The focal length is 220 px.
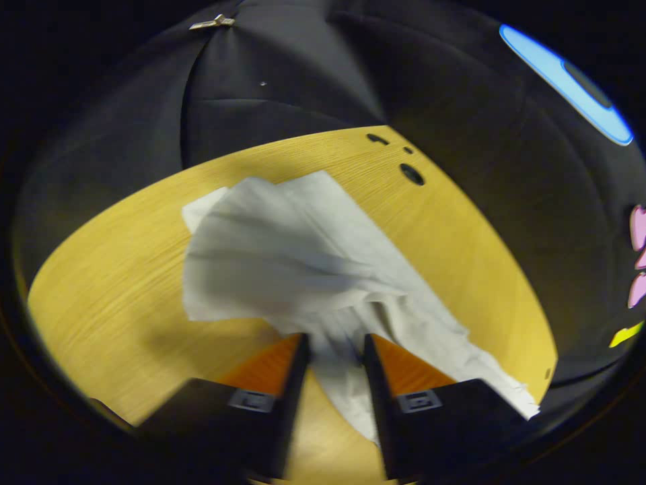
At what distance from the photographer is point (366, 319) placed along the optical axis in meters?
0.157

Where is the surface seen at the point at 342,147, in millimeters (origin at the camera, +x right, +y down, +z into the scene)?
(28, -168, 306)

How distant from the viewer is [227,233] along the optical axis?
15.6 cm

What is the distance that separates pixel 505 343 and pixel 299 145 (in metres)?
0.474

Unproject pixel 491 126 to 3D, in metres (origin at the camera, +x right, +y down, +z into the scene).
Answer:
(0.293, -0.237, 0.239)

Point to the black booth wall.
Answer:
(283, 74)

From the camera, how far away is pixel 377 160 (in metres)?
0.327

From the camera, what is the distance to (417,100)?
0.322m

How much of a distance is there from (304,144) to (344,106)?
285 mm

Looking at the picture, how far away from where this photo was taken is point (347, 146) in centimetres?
31.5

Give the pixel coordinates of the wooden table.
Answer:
[109,296]

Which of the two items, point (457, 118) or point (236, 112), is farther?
point (236, 112)

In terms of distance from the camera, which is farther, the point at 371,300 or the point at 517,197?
the point at 517,197

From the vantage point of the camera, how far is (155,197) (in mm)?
144

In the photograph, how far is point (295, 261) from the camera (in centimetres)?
16.6

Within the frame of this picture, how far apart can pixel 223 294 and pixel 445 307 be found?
0.229 meters

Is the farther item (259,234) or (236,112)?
(236,112)

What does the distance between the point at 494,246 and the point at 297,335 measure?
0.448 m

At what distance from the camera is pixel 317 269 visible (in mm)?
169
